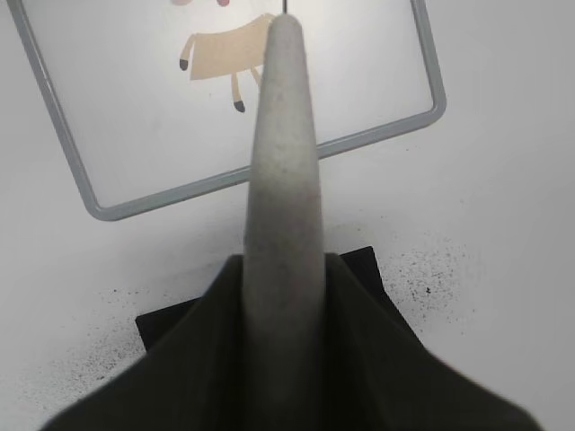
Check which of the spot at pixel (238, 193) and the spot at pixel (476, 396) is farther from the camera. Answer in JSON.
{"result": "spot at pixel (238, 193)"}
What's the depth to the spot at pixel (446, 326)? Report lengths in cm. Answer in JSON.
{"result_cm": 29.0}
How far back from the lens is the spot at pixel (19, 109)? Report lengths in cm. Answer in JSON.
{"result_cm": 25.8}
